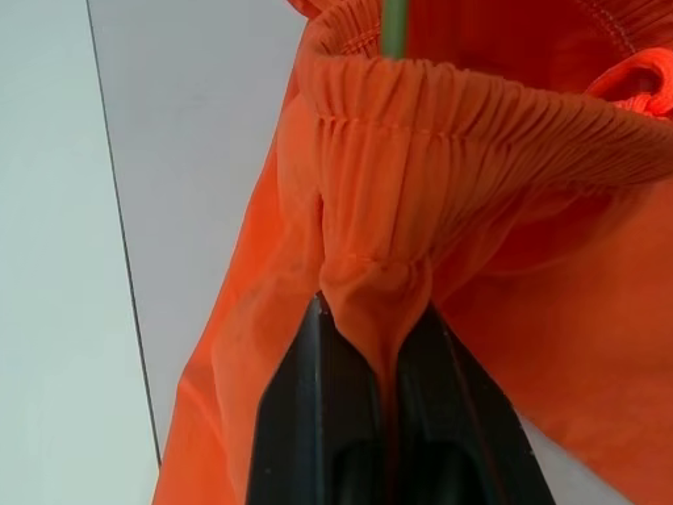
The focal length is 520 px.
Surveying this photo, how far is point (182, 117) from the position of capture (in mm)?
322

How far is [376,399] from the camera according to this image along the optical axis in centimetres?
6.3

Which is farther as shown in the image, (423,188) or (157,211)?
(157,211)

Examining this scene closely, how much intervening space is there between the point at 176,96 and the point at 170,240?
9.7 centimetres

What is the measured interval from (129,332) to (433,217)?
0.895 feet

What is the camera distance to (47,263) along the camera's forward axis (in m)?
0.34

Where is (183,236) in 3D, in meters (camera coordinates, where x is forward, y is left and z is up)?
(0.298, 0.089, 0.009)

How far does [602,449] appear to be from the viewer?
178mm

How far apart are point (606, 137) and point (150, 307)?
0.27 metres

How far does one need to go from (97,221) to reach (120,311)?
66mm

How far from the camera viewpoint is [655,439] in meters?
0.17

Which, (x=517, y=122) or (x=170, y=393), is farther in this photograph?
(x=170, y=393)

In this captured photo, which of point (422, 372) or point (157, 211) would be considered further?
point (157, 211)

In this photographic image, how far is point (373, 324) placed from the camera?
66 mm

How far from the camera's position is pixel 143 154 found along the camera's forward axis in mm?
328

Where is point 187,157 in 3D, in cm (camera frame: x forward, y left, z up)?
(31.1, 9.0, 5.8)

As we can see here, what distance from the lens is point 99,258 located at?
321 millimetres

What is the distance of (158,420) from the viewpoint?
0.27 meters

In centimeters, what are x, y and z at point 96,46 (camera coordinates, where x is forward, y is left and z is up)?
(37.9, 17.8, 15.3)

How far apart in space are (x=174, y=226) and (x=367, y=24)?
0.25 metres

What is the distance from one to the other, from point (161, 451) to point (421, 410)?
246mm
